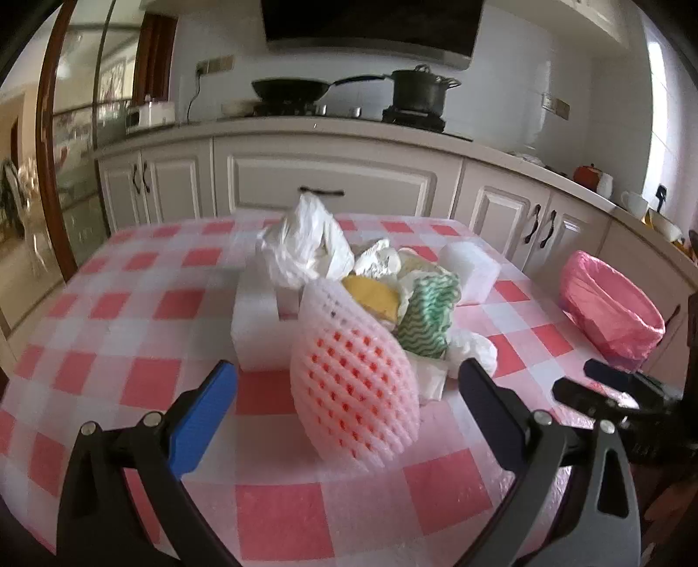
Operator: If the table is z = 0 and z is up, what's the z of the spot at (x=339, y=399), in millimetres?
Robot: It's 68 mm up.
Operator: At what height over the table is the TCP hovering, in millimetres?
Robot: I'd estimate 84 mm.
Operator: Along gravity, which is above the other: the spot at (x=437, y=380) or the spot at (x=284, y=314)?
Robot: The spot at (x=284, y=314) is higher.
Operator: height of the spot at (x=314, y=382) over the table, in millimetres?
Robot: Its height is 68 mm.
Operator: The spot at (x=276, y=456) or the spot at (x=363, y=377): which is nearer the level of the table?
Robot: It's the spot at (x=276, y=456).
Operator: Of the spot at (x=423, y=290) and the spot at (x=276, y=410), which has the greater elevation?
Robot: The spot at (x=423, y=290) is higher.
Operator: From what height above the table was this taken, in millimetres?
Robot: It's 186 mm up.
